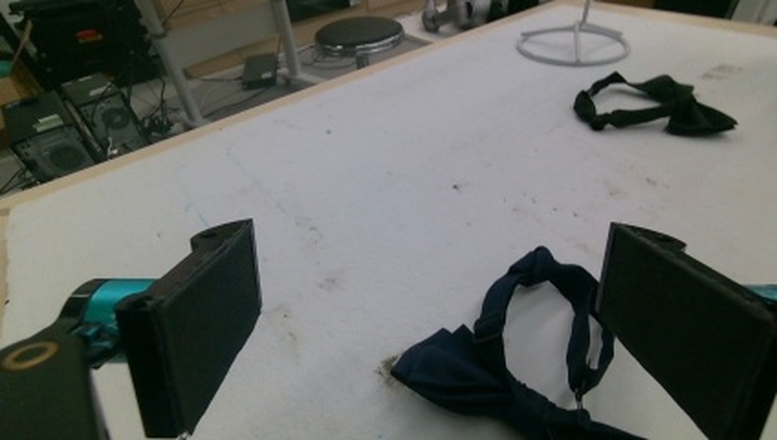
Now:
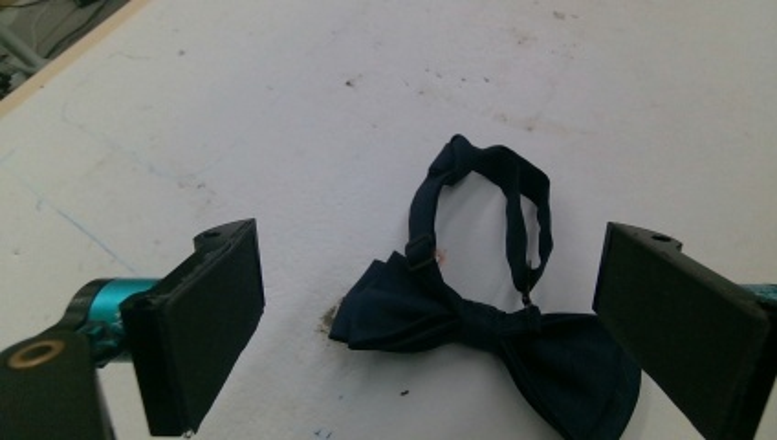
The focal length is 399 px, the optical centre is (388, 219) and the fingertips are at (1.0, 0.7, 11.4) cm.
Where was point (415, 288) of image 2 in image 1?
[474, 359]
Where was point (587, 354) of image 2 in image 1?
out of view
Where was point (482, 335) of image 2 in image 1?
[530, 417]
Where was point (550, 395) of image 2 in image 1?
out of view
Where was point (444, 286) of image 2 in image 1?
[502, 365]
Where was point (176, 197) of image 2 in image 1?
[291, 230]
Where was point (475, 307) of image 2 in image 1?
[528, 391]
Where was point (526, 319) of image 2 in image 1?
[576, 415]
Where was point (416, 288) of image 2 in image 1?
[476, 359]
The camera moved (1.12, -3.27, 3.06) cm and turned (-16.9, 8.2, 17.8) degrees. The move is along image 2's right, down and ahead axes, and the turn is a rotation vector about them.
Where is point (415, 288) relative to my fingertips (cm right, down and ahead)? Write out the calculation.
Match in image 1: (474, 359)
Lens distortion: small
Without the rotation = (474, 359) rotated by (16.9, -8.2, -17.8) degrees = (432, 214)
Disparity in y = 214 − 288 = -74 px
Pixels from centre = 214 − 219 = -5 px
Depth = (focal length × move down − pixels from centre × move ahead) / disparity = (399 × (-3.27) − (-5) × 3.06) / (-74) = (-1304.73 − (-15.3)) / (-74) = -1289.43 / (-74) = 17.4 cm
Right of the camera = (x − centre x) × depth / focal length = (415 − 388) × 17.4 / 399 = 1.2 cm
Down from the camera = (y − centre y) × depth / focal length = (288 − 219) × 17.4 / 399 = 3.0 cm
From the fingertips = (right, down, depth) − fingertips = (1.2, 3.0, 17.4) − (1.0, 0.7, 11.4) = (0.2, 2.3, 6.0) cm
Between the fingers? no
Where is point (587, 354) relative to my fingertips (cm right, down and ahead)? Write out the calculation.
Match in image 1: out of view, so can't triangulate
Depth ≈ 15.1 cm
Right of the camera = (x − centre x) × depth / focal length = (587 − 388) × 15.1 / 399 = 7.5 cm
Down from the camera = (y − centre y) × depth / focal length = (354 − 219) × 15.1 / 399 = 5.1 cm
From the fingertips = (right, down, depth) − fingertips = (7.5, 5.1, 15.1) − (1.0, 0.7, 11.4) = (6.5, 4.4, 3.7) cm
Between the fingers? no
